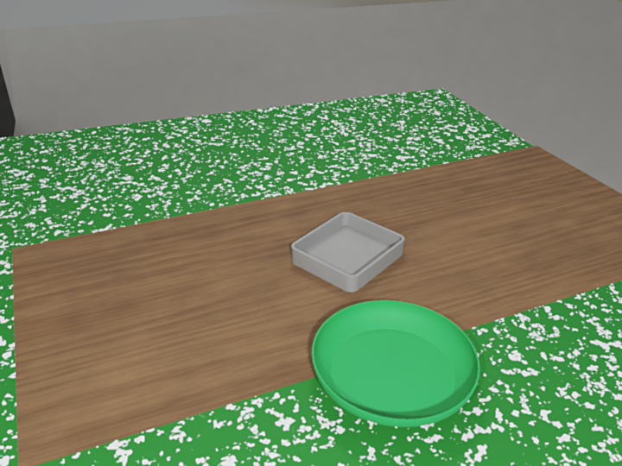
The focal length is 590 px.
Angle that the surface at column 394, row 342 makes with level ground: 0°
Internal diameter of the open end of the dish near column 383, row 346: 12.4 cm
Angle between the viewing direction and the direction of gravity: 57°
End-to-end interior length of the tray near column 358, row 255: 8.6 cm
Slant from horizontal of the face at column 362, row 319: 45°
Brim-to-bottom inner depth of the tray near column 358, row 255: 1.5 cm
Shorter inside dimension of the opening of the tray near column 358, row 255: 7.4 cm
